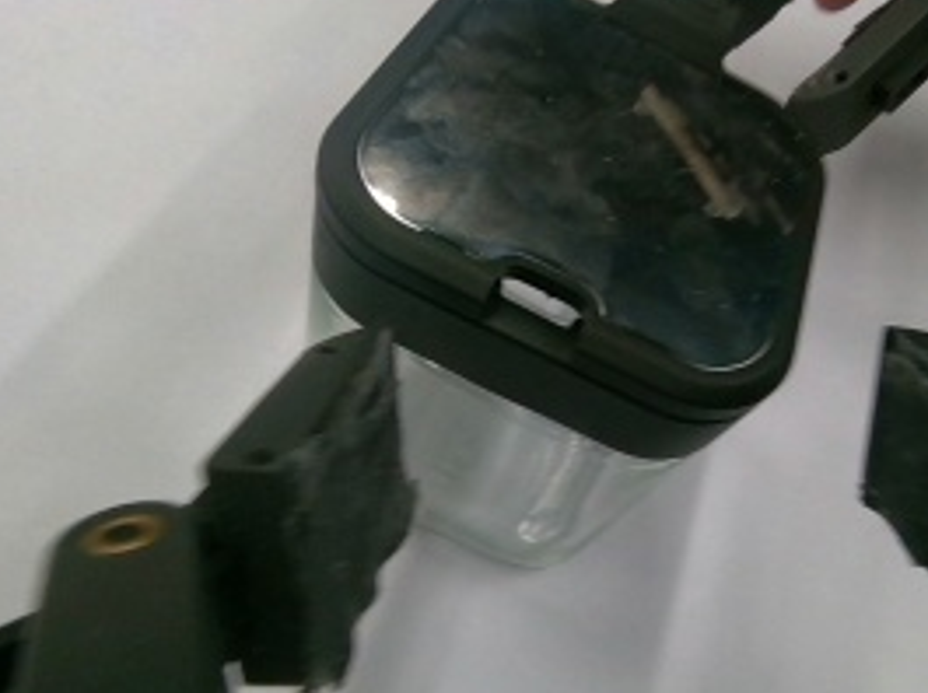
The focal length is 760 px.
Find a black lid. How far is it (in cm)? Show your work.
Position in the image: (572, 187)
Endpoints: (355, 103), (796, 323)
Size in the image = √((796 − 355)² + (323 − 103)²) = 493 px
True size ≈ 7.2 cm
Depth = focal length × true size ÷ size in the image = 760 × 7.2 ÷ 493 = 11.1 cm
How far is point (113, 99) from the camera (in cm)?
20.0
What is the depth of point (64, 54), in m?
0.203
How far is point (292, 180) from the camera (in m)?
0.205
